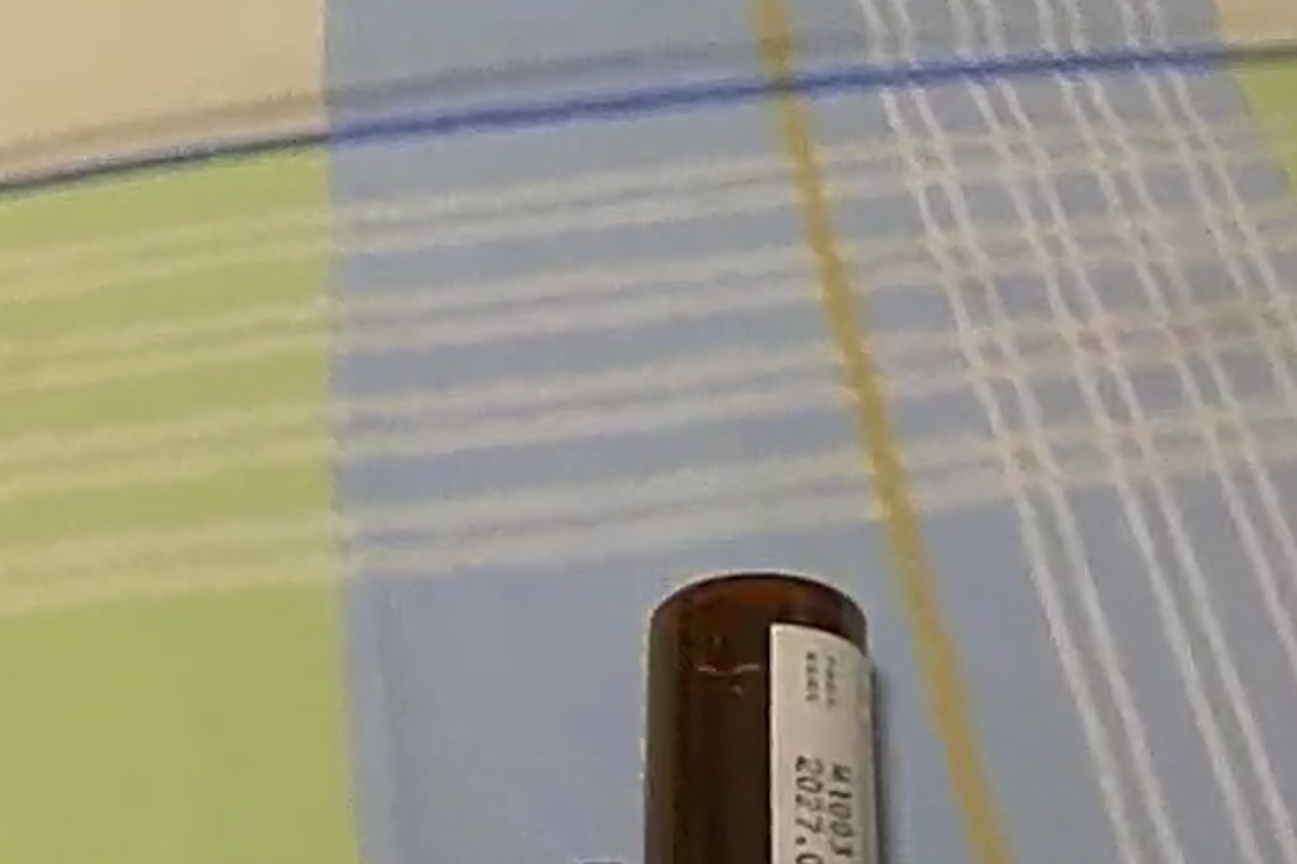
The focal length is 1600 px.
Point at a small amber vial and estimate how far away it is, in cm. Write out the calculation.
Location: (757, 665)
Edge pixels: (646, 801), (875, 801)
Size in the image = 875 - 646 = 229 px
Real size ≈ 2.2 cm
Depth = focal length * real size / size in the image = 1600 * 2.2 / 229 = 15.4 cm
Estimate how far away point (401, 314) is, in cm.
21.3
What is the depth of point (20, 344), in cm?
20.7
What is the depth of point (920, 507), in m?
0.202
